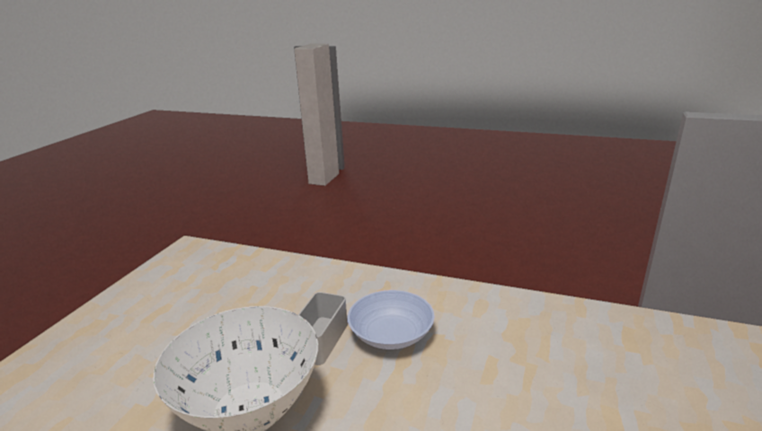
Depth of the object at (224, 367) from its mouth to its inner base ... 84 mm
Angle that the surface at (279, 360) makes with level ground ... 55 degrees
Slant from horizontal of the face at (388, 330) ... 0 degrees
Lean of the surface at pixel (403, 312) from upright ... 53 degrees
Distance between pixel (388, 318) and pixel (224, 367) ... 248 mm
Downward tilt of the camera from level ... 26 degrees
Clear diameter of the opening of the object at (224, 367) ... 180 mm
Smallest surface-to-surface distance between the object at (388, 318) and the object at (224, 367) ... 86 mm
